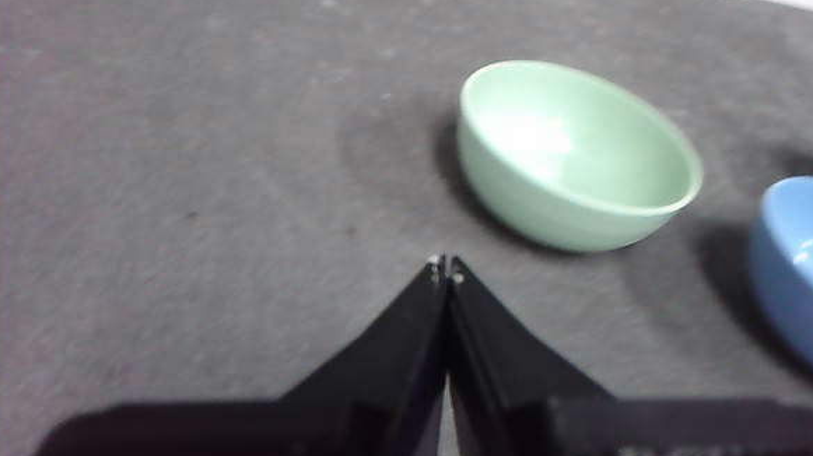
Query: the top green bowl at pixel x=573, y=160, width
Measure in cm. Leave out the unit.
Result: 11.9
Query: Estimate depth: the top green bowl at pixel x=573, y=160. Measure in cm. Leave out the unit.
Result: 40.4
